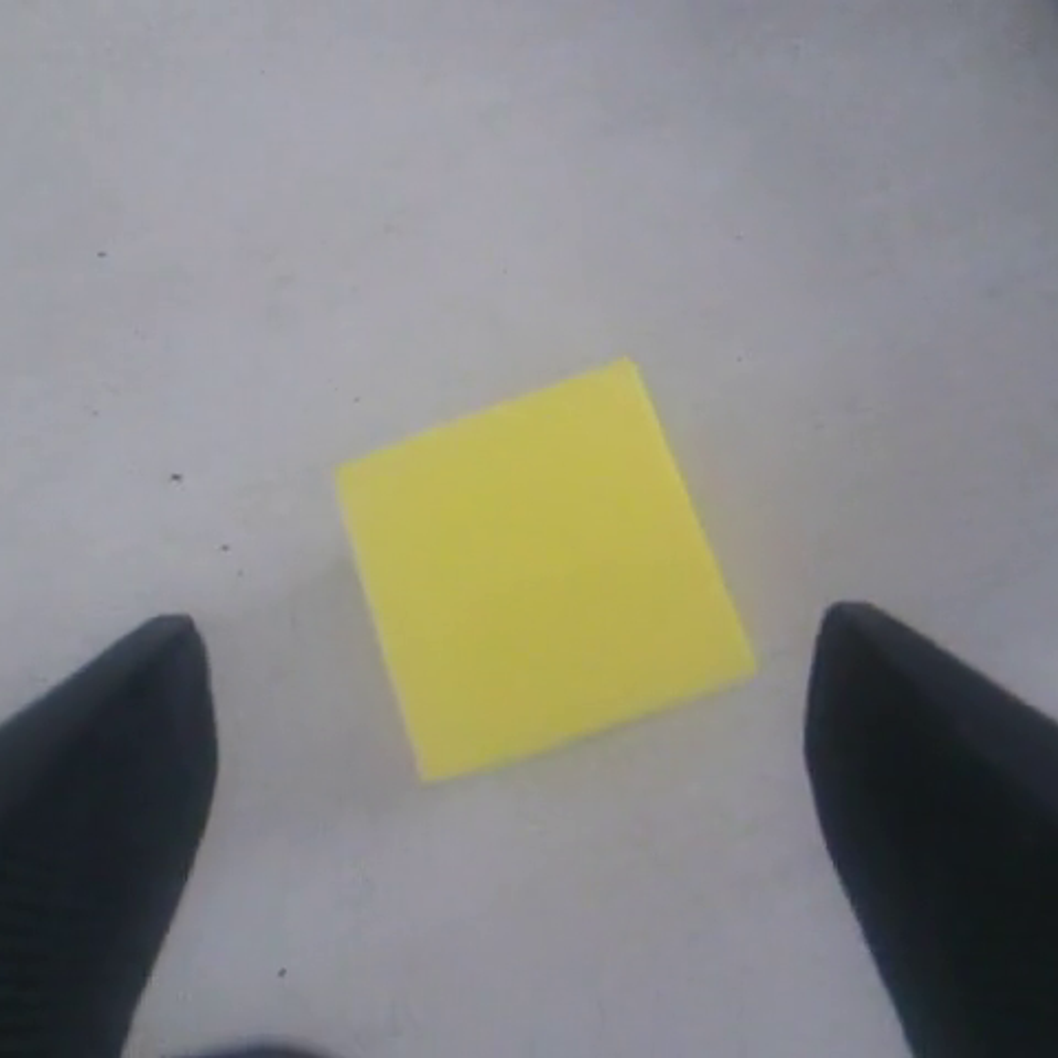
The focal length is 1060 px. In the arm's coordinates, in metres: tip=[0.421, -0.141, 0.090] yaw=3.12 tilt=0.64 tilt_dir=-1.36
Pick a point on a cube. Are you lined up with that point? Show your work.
Cube: pixel (538, 565)
Spot straight below the gripper: (546, 744)
Error right in the image: about -0.002 m
Error up in the image: about 0.031 m
Image right, in the arm's axes = (cos(yaw), sin(yaw)) = (cos(3.12), sin(3.12)) = (-1.000, 0.022)
Image up, in the arm's axes = (-sin(yaw), cos(yaw)) = (-0.022, -1.000)
Move = error right * image right + error up * image up = -0.002 * (-1.000, 0.022) + 0.031 * (-0.022, -1.000) = (0.001, -0.031) m
Goal = tip + move = (0.421, -0.141) + (0.001, -0.031) = (0.422, -0.172) m
Length of the move = sqrt(0.001^2 + (-0.031)^2) = 0.031 m
Lined up (within 0.02 m)? 0.031 >= 0.02, so no
